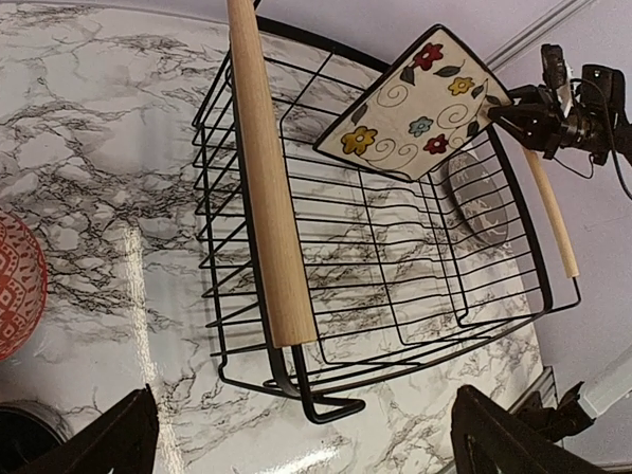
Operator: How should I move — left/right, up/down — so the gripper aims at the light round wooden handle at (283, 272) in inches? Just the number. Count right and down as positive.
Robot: -0.3, -0.3
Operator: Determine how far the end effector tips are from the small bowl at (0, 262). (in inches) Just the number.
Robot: 11.1
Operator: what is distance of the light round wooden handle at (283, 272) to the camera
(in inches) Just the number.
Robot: 5.8
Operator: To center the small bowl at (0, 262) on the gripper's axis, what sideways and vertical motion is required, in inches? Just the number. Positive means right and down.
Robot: -9.8, 1.3
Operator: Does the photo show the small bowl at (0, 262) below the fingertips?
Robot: no
